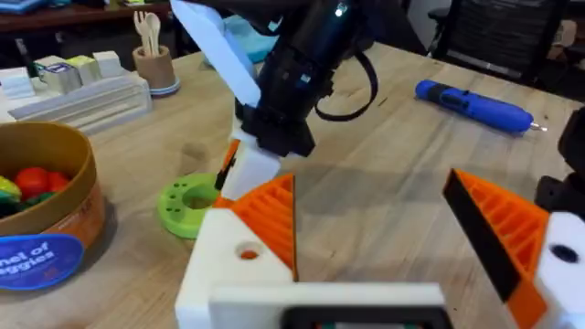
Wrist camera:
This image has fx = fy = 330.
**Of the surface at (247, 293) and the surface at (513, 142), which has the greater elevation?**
the surface at (247, 293)

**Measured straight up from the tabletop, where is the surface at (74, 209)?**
7.5 centimetres

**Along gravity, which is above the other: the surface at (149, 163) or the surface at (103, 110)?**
the surface at (103, 110)

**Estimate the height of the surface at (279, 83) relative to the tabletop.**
16.7 centimetres

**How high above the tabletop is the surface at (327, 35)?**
20.7 centimetres

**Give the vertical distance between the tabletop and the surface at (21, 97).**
5.4 centimetres

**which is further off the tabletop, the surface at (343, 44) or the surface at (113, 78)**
the surface at (343, 44)

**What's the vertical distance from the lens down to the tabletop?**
28.4 centimetres

